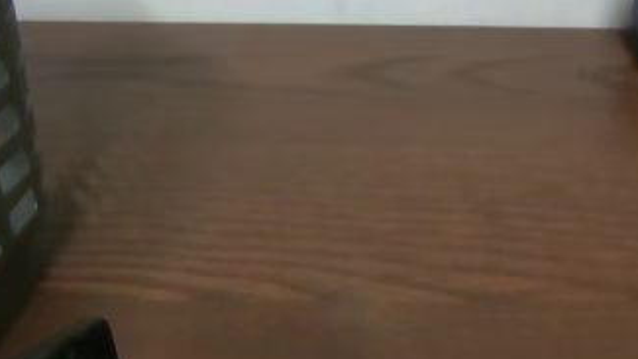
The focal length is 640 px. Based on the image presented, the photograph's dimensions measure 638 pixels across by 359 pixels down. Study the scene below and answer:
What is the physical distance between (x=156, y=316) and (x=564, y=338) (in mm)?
200

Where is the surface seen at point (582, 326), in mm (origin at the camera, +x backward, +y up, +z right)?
(-302, -72, 128)

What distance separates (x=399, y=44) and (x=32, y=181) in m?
0.35

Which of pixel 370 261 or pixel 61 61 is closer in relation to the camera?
pixel 370 261

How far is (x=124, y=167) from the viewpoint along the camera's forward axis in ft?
1.45

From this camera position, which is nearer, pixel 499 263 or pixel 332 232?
pixel 499 263

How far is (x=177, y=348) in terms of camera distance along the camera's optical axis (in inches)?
12.55

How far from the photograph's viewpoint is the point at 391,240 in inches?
14.37

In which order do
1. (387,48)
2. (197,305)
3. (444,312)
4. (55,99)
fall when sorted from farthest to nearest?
(387,48)
(55,99)
(197,305)
(444,312)

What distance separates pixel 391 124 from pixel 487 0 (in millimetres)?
205

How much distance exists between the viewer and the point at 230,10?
626 mm

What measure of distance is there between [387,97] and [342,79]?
0.05m

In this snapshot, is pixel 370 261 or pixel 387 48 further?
pixel 387 48

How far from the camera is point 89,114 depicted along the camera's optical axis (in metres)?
0.51

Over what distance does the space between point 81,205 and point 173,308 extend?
0.12 meters

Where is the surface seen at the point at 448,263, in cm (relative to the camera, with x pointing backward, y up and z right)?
(-34.5, -4.6, 7.1)

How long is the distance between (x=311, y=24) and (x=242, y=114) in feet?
0.56

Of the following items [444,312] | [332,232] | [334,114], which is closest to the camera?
[444,312]

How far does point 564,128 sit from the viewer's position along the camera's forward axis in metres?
0.44

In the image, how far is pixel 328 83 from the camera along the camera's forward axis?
0.52m

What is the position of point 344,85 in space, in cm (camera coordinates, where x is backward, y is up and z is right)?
(-51.8, 7.7, 2.2)

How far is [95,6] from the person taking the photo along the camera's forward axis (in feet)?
2.12

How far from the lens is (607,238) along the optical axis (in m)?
0.35
